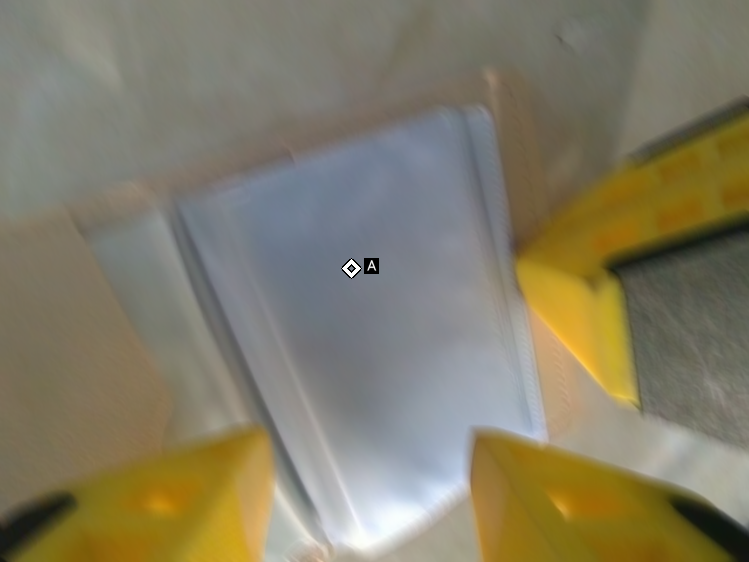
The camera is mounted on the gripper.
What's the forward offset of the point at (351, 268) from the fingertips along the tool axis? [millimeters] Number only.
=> 24
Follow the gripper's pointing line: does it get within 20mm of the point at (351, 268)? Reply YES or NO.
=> NO
